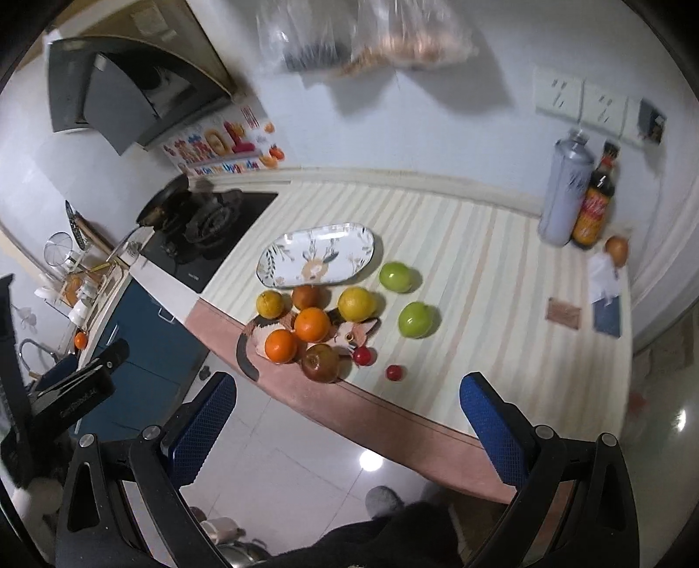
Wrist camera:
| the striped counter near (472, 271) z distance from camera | 47 centimetres |
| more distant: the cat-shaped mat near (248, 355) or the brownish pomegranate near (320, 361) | the cat-shaped mat |
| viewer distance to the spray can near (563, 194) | 34 centimetres |
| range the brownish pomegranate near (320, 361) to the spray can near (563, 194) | 52 centimetres |
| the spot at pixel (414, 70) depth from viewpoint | 36 centimetres |
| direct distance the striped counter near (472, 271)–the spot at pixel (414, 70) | 41 centimetres |
